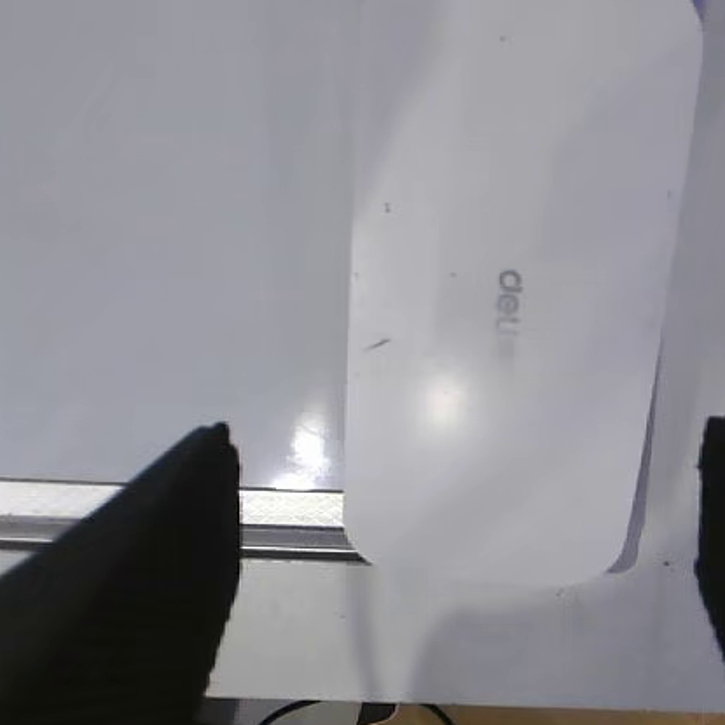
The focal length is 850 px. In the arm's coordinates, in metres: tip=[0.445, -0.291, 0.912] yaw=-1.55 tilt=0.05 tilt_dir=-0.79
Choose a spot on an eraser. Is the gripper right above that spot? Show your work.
Eraser: pixel (516, 259)
Where the gripper would land: (454, 327)
Offset right in the picture ~ 0.011 m
Offset up in the picture ~ 0.014 m
Picture right, in the arm's axes = (cos(yaw), sin(yaw)) = (cos(-1.55), sin(-1.55)) = (0.021, -1.000)
Picture up, in the arm's axes = (-sin(yaw), cos(yaw)) = (1.000, 0.021)
Move = offset right * picture right + offset up * picture up = 0.011 * (0.021, -1.000) + 0.014 * (1.000, 0.021) = (0.014, -0.011) m
Target = tip + move = (0.445, -0.291) + (0.014, -0.011) = (0.459, -0.302) m
Distance to move = sqrt(0.014**2 + (-0.011)**2) = 0.018 m
Lined up (within 0.02 m)? 0.018 < 0.02, so yes
